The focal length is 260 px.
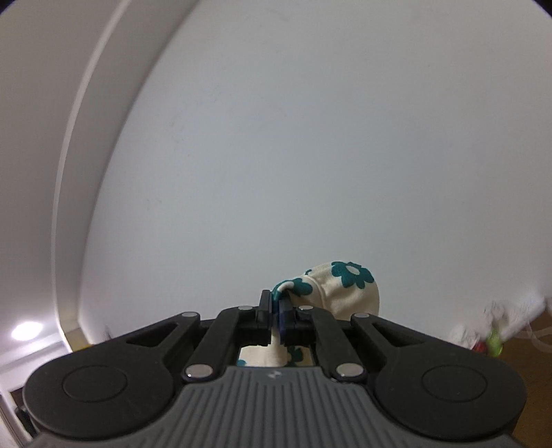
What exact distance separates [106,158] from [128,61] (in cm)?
61.2

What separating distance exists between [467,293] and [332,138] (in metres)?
0.598

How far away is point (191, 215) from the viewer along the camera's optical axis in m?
1.039

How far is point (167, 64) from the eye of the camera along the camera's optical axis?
0.926 m

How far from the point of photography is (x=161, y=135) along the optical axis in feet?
3.376

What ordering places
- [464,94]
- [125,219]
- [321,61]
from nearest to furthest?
1. [464,94]
2. [321,61]
3. [125,219]

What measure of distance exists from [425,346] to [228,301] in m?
1.054

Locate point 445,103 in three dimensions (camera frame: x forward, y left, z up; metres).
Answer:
(0.500, -0.437, 0.339)

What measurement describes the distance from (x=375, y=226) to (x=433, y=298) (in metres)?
0.282

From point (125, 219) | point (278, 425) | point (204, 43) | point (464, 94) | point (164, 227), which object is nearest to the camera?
point (278, 425)

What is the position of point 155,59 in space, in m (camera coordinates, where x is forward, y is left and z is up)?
(0.953, 0.599, 0.863)

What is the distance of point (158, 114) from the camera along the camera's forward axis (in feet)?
3.328

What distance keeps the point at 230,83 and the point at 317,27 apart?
369mm

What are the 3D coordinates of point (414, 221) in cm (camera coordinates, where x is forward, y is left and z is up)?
(62.6, -36.8, 3.8)

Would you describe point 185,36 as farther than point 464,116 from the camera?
Yes

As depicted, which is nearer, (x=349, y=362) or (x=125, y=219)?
(x=349, y=362)

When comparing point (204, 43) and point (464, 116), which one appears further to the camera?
point (204, 43)

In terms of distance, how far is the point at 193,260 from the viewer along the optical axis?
110.0 cm

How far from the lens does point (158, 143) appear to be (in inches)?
41.40

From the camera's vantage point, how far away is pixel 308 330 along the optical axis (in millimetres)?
89

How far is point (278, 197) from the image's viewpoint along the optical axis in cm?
82.1

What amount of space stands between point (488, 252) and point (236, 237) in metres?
0.838

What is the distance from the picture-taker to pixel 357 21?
0.542 meters
